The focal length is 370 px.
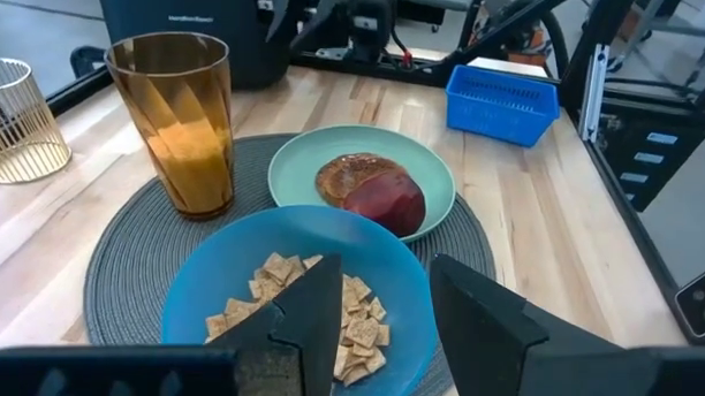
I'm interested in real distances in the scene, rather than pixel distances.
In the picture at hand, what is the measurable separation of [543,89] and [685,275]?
1.156ft

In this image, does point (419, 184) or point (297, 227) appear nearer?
point (297, 227)

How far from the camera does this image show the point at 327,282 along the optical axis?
0.085 metres

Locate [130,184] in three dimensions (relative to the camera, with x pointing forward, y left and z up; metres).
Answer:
(0.411, 0.245, 0.015)

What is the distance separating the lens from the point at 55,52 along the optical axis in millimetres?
2638

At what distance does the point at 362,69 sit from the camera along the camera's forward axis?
677mm

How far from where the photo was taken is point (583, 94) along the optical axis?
2.039 feet

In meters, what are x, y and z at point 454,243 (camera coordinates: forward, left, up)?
(0.386, -0.106, -0.047)

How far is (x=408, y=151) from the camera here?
0.461m

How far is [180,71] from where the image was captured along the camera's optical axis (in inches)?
13.33

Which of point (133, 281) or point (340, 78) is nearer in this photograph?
point (133, 281)

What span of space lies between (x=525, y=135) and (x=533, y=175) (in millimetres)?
73

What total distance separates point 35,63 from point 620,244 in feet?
10.883

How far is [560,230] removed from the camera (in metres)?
0.417

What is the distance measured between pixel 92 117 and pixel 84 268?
27.1cm

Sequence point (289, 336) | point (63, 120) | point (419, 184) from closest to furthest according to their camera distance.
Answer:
point (289, 336) → point (419, 184) → point (63, 120)

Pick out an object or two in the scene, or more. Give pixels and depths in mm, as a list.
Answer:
- black toaster [252,51]: 538 mm

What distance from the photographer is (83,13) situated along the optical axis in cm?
322.4
